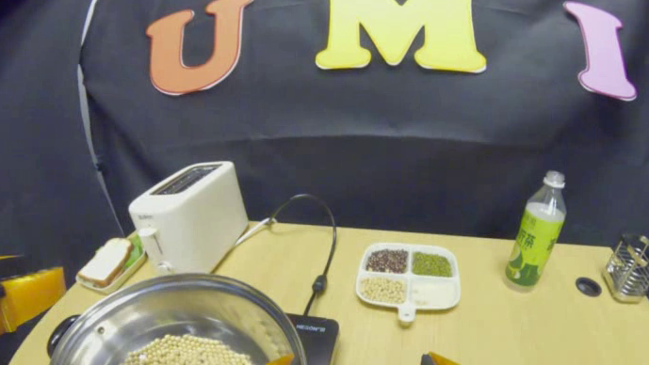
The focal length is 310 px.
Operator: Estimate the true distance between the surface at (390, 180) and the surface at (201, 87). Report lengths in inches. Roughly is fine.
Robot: Around 21 inches
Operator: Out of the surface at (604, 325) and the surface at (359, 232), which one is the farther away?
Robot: The surface at (359, 232)
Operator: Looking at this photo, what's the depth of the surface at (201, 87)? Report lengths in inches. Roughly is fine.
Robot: Around 26 inches
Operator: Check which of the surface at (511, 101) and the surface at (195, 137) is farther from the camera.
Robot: The surface at (195, 137)
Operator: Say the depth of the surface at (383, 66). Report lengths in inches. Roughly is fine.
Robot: Around 23 inches
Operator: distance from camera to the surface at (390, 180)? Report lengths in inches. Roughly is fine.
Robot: Around 26 inches
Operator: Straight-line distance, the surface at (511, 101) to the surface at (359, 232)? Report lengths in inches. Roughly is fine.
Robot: Around 18 inches
